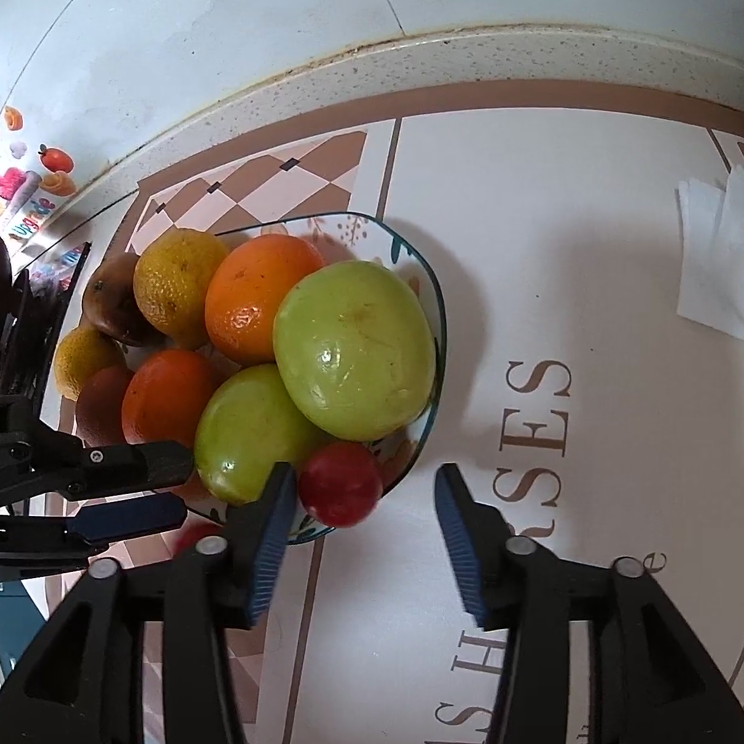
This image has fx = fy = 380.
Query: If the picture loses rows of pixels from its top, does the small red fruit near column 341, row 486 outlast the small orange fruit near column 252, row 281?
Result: yes
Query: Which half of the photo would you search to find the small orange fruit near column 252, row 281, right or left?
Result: left
